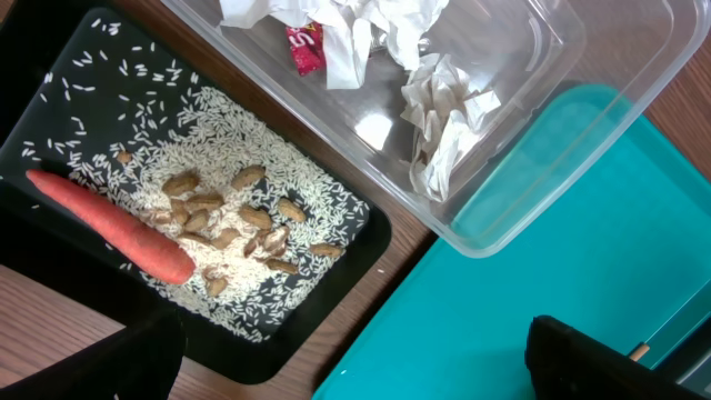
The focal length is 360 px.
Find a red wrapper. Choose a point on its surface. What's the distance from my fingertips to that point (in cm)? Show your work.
Where the fingertips would meet: at (353, 328), depth ≈ 9.5 cm
Red wrapper: at (304, 37), depth ≈ 22.5 cm
Forward = object depth - fingertip depth = 22.5 - 9.5 = 13.0 cm
Right of the fingertips ≈ -3.1 cm
Down from the fingertips ≈ -13.6 cm
Distance = √(forward² + right² + down²) = √(13.0² + (-3.1)² + (-13.6)²) = 19.1 cm
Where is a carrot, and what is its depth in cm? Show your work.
Location: (151, 250)
Edges: (27, 174), (190, 276)
Span in the image = √((190 - 27)² + (276 - 174)²) = 192 px
Real span ≈ 13.4 cm
Depth = focal length × real span / span in the image = 360 × 13.4 / 192 = 25.1 cm
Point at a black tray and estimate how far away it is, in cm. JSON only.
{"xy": [52, 248], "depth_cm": 27.2}
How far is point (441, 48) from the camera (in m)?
0.271
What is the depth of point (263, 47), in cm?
25.4
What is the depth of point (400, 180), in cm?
28.1
